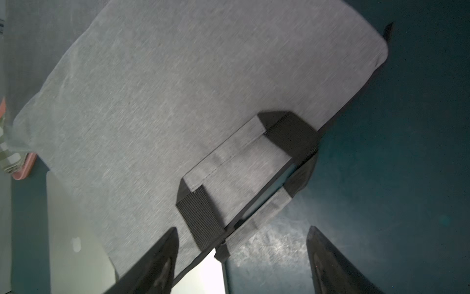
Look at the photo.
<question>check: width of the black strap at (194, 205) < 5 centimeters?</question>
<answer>yes</answer>
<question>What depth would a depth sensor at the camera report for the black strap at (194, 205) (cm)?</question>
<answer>18.3</answer>
